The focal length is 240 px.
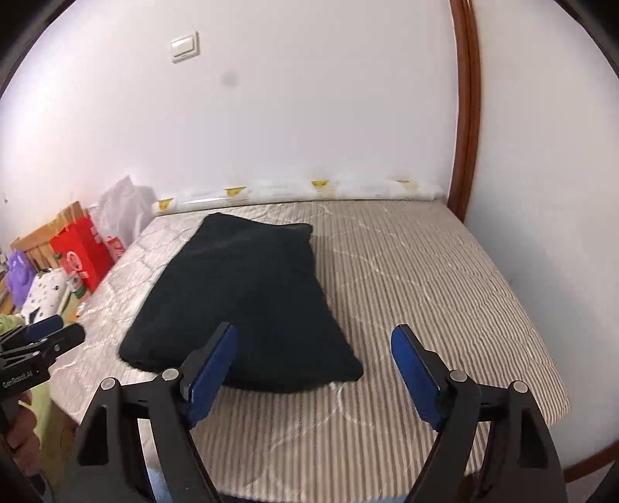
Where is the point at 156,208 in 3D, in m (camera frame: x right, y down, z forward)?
(-0.510, -0.178, 0.637)

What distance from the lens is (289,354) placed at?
27.8 centimetres

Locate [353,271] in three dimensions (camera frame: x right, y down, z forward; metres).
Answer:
(0.069, 0.014, 0.413)

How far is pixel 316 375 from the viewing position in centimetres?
26.3

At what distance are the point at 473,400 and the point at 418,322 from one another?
0.942 feet

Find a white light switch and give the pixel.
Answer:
[184, 47]

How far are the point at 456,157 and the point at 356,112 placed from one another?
0.326 m

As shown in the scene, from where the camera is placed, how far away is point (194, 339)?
253 millimetres

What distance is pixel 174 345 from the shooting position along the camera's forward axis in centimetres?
24.5

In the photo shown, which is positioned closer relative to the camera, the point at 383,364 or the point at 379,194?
the point at 383,364

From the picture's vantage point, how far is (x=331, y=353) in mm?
284

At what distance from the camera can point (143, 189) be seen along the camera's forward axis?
2.099ft

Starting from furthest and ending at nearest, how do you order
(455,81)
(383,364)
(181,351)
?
(455,81) → (383,364) → (181,351)

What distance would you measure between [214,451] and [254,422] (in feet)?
0.212

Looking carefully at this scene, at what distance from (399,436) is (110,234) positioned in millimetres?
915

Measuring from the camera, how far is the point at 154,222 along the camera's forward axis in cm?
62.5

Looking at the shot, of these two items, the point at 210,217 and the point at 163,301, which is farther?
the point at 210,217

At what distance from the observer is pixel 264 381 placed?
0.825 feet
